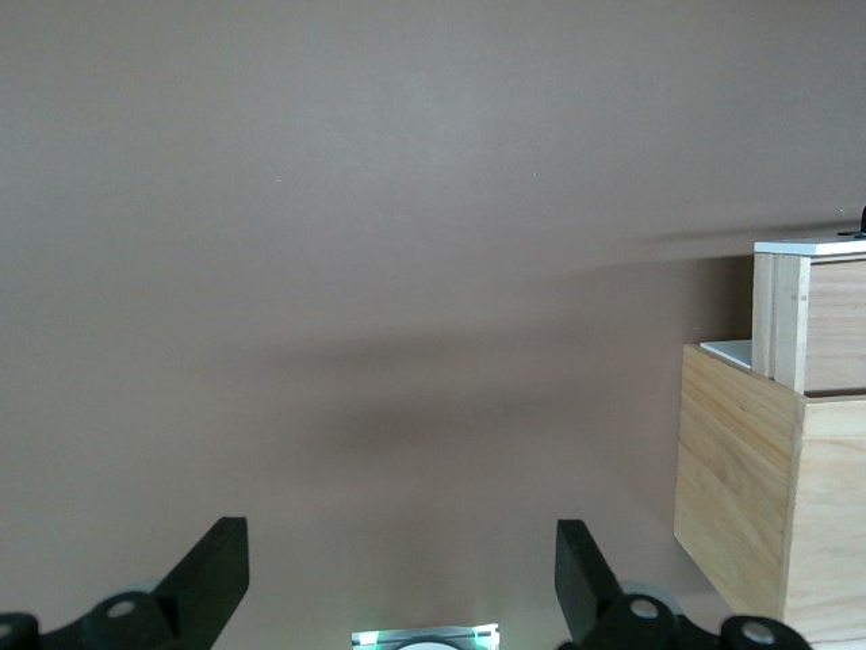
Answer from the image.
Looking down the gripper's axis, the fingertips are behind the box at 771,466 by 28.5 cm.
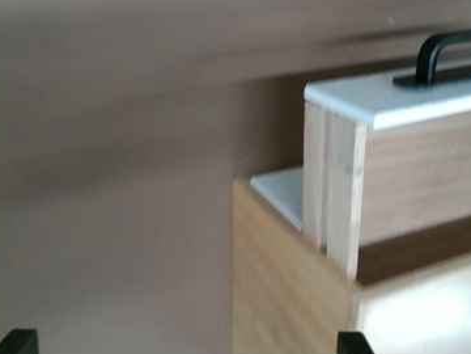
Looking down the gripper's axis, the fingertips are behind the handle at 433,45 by 22.0 cm.
